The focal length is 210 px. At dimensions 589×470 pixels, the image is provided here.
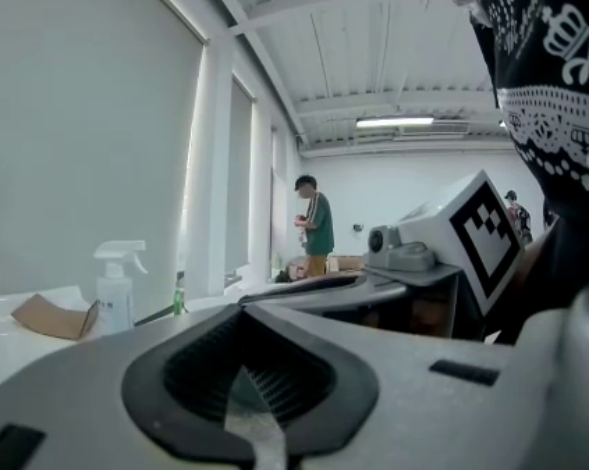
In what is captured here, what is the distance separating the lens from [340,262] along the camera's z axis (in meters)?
2.883

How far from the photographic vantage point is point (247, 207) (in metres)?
2.208

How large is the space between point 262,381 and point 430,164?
4.597 meters

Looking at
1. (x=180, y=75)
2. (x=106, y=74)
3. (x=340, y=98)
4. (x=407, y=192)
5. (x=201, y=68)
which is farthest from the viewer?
(x=407, y=192)

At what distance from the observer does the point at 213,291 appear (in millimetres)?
1312

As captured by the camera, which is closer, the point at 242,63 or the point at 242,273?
the point at 242,63

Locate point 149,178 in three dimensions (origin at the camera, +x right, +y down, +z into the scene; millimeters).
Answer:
(-778, -297, 921)

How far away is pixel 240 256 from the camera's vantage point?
2.091 meters

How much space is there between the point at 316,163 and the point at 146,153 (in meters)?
3.508

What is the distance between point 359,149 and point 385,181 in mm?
745

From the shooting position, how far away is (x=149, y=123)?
33.66 inches

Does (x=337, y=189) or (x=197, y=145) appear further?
(x=337, y=189)

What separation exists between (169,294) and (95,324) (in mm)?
896

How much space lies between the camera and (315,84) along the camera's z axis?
2.480 meters

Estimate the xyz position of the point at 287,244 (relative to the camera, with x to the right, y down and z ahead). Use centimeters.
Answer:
(-10.1, 13.8, 317.0)

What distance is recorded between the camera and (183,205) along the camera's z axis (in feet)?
4.019

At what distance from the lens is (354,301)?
12.2cm
